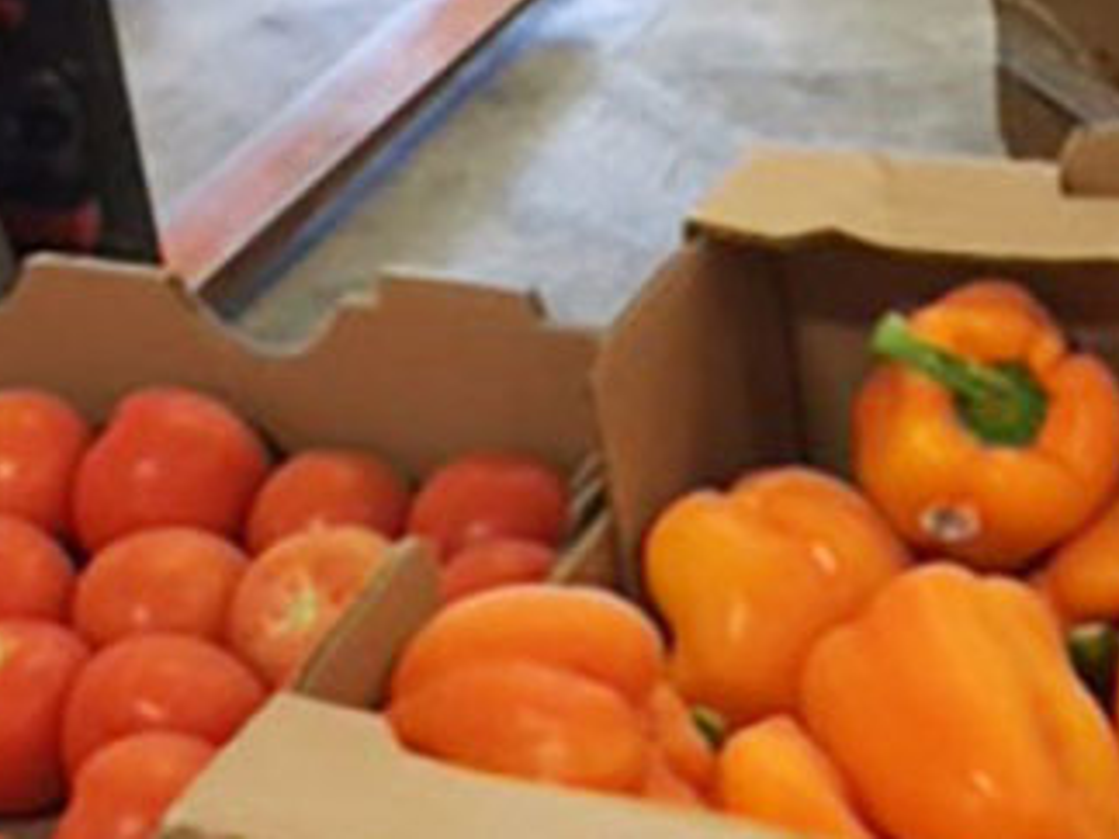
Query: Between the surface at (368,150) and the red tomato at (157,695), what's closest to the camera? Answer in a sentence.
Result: Measured from the camera, the closer of the surface at (368,150) and the red tomato at (157,695) is the red tomato at (157,695).
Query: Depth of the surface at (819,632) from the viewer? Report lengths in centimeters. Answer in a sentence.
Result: The z-distance from the camera to the surface at (819,632) is 157.7 cm.
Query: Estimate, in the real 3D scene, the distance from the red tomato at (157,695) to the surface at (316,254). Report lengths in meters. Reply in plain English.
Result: Straight-line distance, the red tomato at (157,695) to the surface at (316,254): 1.091 m.
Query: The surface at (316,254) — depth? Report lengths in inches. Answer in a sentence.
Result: From where the picture was taken, the surface at (316,254) is about 109.0 in away.
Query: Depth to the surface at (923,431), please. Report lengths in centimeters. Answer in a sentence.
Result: From where the picture was taken, the surface at (923,431) is about 162.4 cm away.
